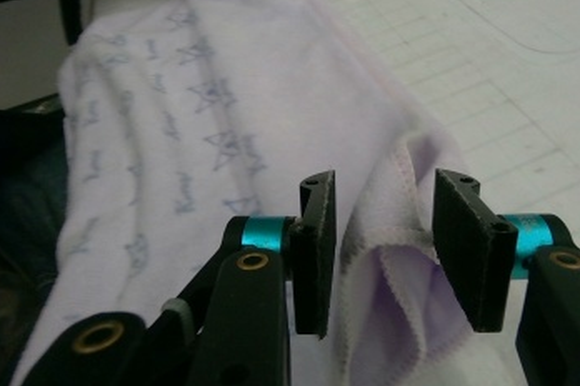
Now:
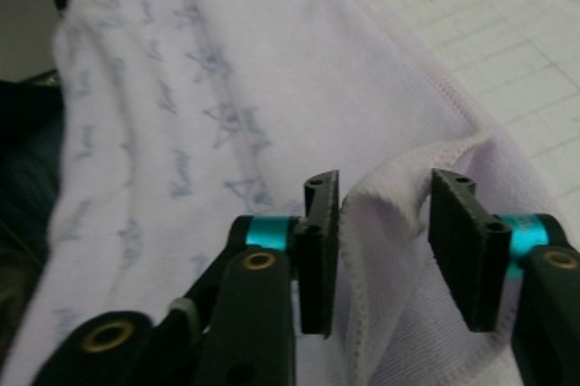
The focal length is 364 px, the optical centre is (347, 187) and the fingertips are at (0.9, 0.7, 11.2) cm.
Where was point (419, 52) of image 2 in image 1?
[395, 88]
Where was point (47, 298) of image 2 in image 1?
[58, 305]
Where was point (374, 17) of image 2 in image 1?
[359, 58]
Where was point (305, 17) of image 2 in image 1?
[302, 57]
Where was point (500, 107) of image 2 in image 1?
[466, 136]
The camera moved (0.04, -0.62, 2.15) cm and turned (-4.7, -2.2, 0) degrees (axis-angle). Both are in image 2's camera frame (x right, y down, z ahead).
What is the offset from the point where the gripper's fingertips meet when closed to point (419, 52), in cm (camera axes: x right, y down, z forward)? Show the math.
Same point in image 1: (395, 88)
Lens distortion: small
With the camera's turn undone = (395, 88) rotated by (4.7, 2.2, 0) degrees = (411, 54)
Parallax in x = 411 - 419 = -8 px, too small to triangulate
Depth by eye ≈ 18.0 cm
Right of the camera = (x - centre x) * depth / focal length = (419 - 347) * 18.0 / 364 = 3.6 cm
Down from the camera = (y - centre y) * depth / focal length = (52 - 187) * 18.0 / 364 = -6.7 cm
Offset = (right, down, depth) - fingertips = (3.6, -6.7, 18.0) - (0.9, 0.7, 11.2) = (2.7, -7.4, 6.8) cm
If I closed now, would that point be between the fingertips? no
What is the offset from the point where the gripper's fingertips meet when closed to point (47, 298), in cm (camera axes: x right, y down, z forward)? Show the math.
Same point in image 1: (58, 305)
Lens distortion: small
With the camera's turn undone = (58, 305) rotated by (4.7, 2.2, 0) degrees = (86, 270)
Parallax in x = 86 - 47 = 39 px
Pixels from centre = 86 - 347 = -261 px
Depth = (focal length * move right - pixels from centre * move ahead) / parallax = (364 * 0.04 - (-261) * 2.15) / 39 = (14.56 - (-561.15)) / 39 = 575.71 / 39 = 14.8 cm
Right of the camera ≈ -12.4 cm
Down from the camera ≈ 4.6 cm
Offset = (right, down, depth) - fingertips = (-12.4, 4.6, 14.8) - (0.9, 0.7, 11.2) = (-13.3, 3.9, 3.6) cm
If I closed now, would that point be between the fingertips? no
